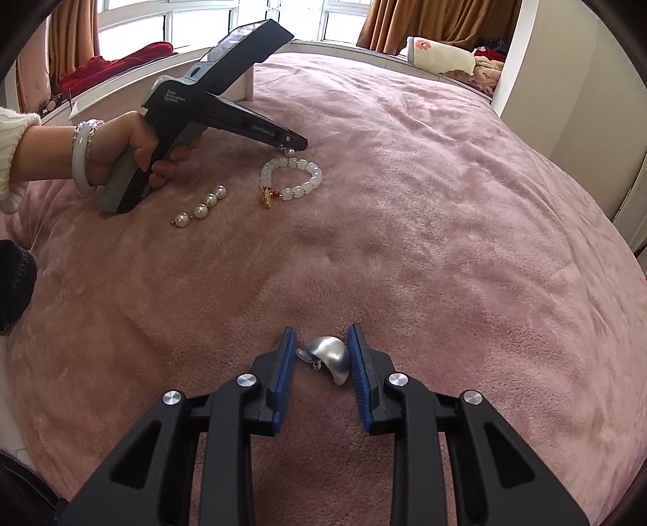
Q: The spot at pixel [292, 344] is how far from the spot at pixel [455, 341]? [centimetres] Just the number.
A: 8.6
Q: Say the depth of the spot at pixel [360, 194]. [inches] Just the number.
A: 7.8
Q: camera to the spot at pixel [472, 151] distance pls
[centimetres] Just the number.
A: 25.2
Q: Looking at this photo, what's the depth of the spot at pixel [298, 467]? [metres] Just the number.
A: 0.083
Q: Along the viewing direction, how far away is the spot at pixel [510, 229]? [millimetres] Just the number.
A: 163
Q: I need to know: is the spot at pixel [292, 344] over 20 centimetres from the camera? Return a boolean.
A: false
